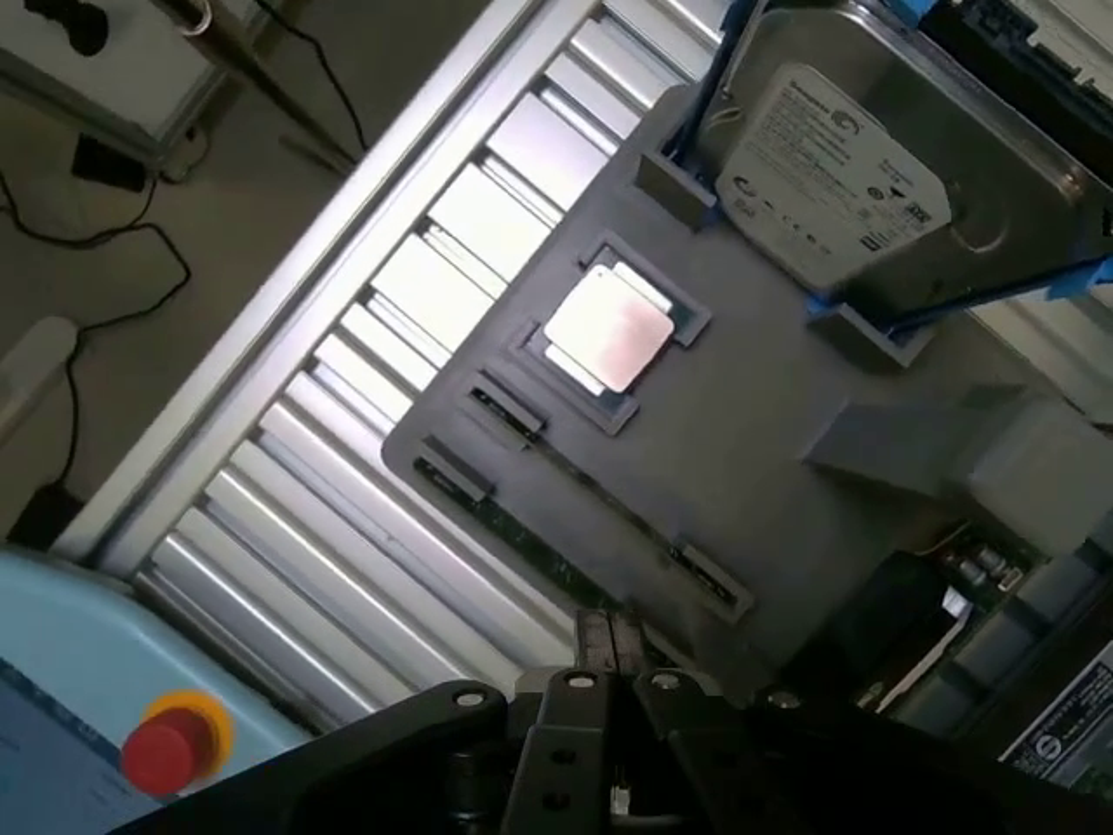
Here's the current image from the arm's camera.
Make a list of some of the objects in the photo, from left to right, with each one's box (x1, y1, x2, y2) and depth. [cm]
light blue control panel: [0, 550, 310, 835]; 26.8 cm
red emergency stop button: [122, 708, 217, 797]; 24.9 cm
gray plastic block: [635, 150, 716, 230]; 26.0 cm
silver hard drive: [697, 2, 1113, 322]; 18.1 cm
gray plastic block: [809, 304, 934, 372]; 25.8 cm
gray plastic block: [892, 677, 976, 738]; 29.9 cm
gray plastic block: [951, 395, 1113, 558]; 15.2 cm
gray plastic block: [955, 612, 1036, 687]; 29.6 cm
gray plastic block: [1017, 555, 1101, 623]; 29.3 cm
gray plastic block: [1090, 513, 1113, 558]; 29.2 cm

